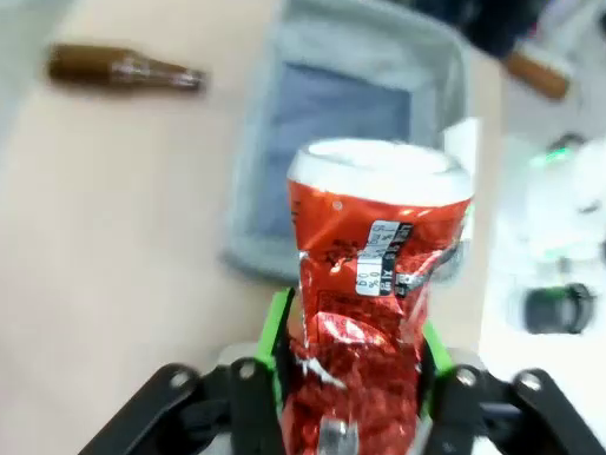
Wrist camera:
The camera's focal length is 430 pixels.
Question: Guess how far the spot at pixel (132, 256) is from the lens. Use meters.
Answer: ~0.417m

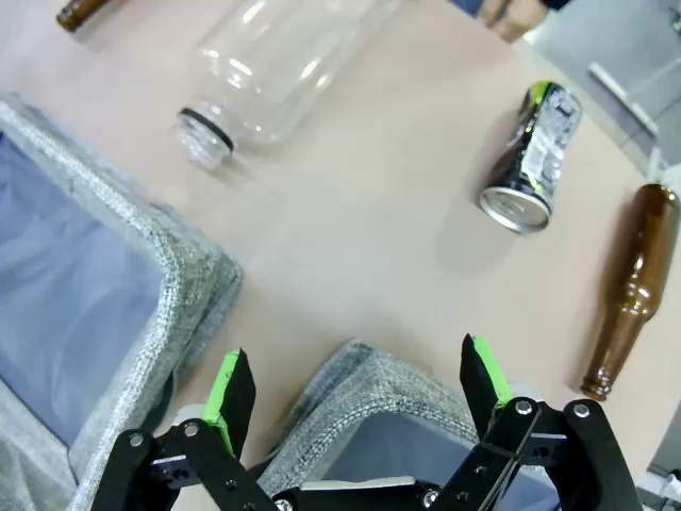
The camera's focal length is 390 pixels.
Question: Guess how far the brown bottle at (623, 293) is from the lens. Use meters.
Answer: ~0.252m

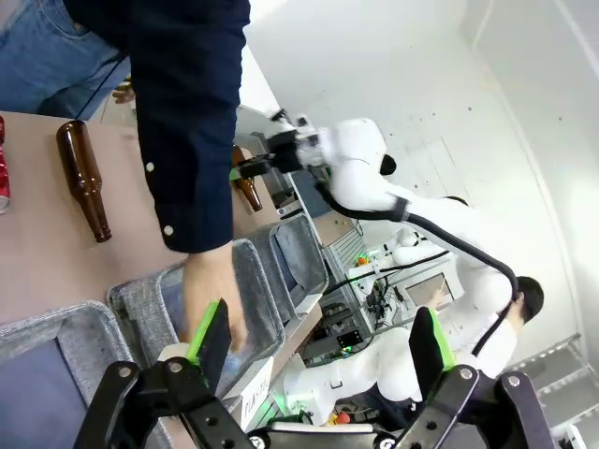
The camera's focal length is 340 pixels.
Question: Guess how far the spot at pixel (255, 368) is from the lens. Use meters.
Answer: ~0.566m

